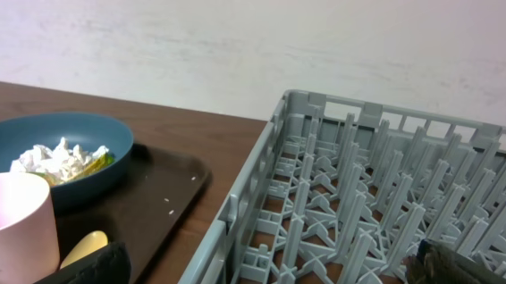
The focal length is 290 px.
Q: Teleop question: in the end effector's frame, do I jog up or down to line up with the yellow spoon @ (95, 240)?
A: It's down in the gripper's frame.
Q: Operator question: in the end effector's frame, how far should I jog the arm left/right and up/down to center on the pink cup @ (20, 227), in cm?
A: Move the gripper 17.5 centimetres to the left and 5.7 centimetres down.
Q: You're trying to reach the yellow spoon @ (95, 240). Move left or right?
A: Left, I think.
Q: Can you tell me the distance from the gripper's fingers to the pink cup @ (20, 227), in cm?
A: Something like 20.5 centimetres.
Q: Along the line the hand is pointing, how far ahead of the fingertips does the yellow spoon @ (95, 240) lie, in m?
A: It's 0.151 metres.
